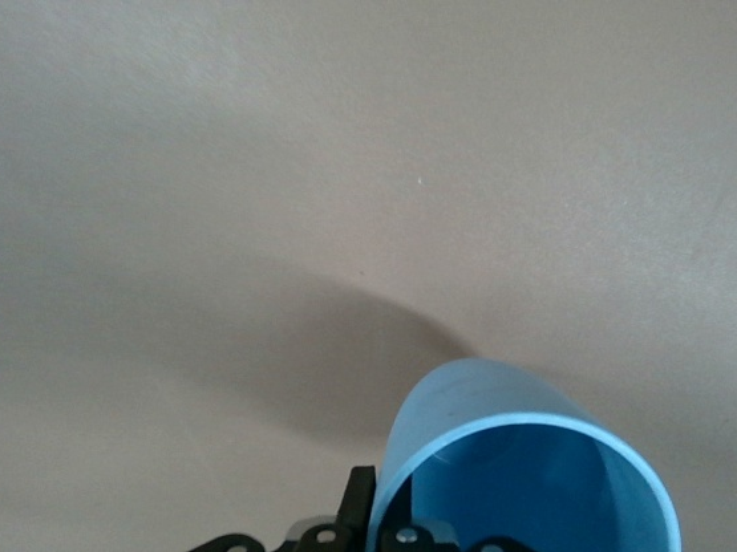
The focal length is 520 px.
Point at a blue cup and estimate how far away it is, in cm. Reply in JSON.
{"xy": [527, 486], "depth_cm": 19.1}
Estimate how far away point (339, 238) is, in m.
0.223
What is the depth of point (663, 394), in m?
0.238
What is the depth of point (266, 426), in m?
0.244
